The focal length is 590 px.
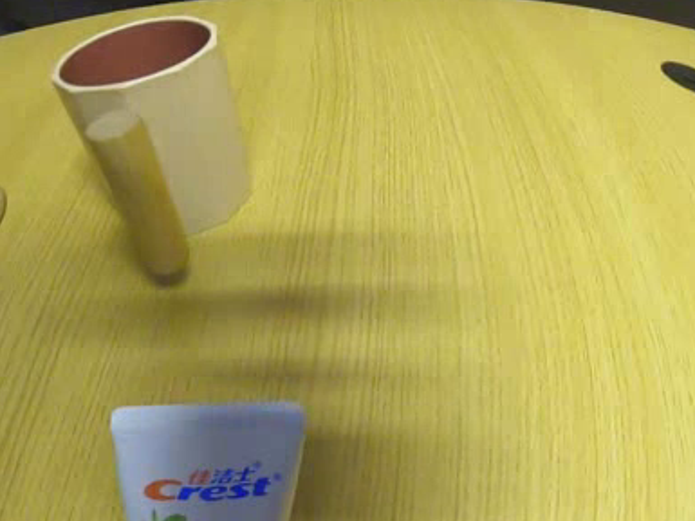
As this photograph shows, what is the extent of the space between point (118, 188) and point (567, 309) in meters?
0.20

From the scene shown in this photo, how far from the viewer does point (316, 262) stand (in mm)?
274

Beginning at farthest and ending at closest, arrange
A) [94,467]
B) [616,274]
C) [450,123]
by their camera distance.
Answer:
[450,123] → [616,274] → [94,467]

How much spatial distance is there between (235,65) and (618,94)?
0.941 feet

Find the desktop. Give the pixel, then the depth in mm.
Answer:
(632, 352), 236 mm

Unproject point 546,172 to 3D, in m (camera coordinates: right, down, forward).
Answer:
(0.116, -0.060, 0.320)

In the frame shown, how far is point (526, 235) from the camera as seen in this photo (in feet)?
0.93

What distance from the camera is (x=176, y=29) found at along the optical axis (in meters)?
0.27

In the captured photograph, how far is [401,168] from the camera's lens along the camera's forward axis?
322 mm

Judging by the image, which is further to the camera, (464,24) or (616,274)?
(464,24)

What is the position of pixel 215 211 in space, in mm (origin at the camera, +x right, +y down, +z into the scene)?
(-66, -29, 289)

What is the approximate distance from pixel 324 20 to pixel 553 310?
14.00 inches

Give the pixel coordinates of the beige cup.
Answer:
(154, 127)

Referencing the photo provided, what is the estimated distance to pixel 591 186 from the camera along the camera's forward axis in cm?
31.2

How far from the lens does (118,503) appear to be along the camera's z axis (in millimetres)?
191

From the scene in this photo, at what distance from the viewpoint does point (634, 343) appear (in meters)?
0.24

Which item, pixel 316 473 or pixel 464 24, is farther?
pixel 464 24

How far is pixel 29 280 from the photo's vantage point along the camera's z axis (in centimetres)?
27.4

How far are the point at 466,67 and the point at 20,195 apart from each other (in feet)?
1.07
